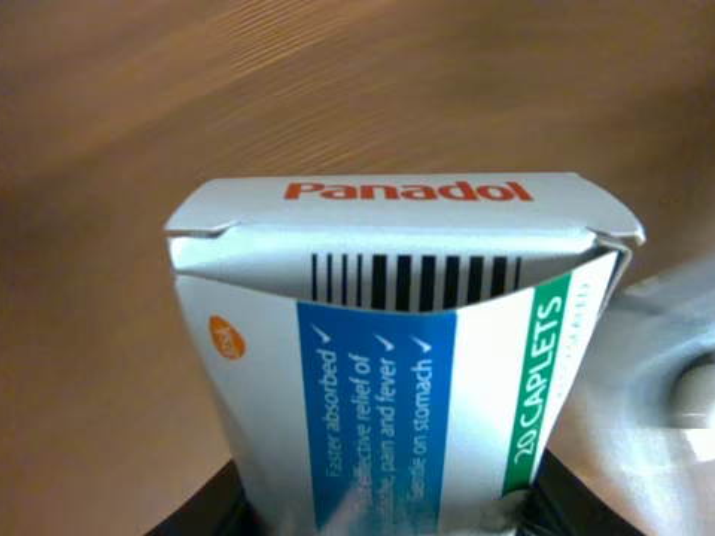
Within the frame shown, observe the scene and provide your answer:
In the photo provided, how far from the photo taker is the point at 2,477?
0.286m

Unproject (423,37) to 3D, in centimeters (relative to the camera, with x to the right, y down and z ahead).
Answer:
(3.6, -12.3, 25.6)

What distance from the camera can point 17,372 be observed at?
11.04 inches

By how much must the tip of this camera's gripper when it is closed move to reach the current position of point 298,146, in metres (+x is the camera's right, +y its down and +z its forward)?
(-0.038, -0.099, 0.169)

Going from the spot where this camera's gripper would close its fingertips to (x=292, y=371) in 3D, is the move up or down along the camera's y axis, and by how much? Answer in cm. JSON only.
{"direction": "up", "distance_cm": 2.2}

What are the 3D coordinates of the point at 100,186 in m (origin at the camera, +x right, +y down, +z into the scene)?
(-0.137, -0.043, 0.270)

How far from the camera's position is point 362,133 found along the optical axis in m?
0.262

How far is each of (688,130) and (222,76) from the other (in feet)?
0.846

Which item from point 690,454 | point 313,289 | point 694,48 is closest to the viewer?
point 313,289

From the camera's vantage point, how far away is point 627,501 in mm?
275

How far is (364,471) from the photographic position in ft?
0.201

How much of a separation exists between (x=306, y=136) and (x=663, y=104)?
7.82 inches

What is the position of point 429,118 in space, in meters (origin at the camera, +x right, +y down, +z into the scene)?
(0.039, -0.081, 0.260)

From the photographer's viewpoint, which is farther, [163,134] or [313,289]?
[163,134]

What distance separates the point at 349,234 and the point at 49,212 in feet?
0.898

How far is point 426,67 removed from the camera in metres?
0.258

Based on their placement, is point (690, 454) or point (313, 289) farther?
point (690, 454)

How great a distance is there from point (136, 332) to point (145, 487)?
0.295 feet

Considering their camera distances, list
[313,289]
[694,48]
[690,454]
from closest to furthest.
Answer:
[313,289], [694,48], [690,454]

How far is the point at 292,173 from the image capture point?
265 millimetres

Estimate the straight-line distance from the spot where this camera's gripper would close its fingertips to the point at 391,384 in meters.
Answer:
0.045

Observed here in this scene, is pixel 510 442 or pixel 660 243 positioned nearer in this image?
pixel 510 442

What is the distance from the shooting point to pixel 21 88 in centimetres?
26.6

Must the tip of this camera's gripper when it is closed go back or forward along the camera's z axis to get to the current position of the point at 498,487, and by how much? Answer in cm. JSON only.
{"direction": "back", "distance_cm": 3.3}

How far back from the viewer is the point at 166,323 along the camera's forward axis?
275 mm

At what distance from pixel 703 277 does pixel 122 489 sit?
354 mm

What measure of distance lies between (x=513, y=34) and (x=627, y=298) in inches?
6.31
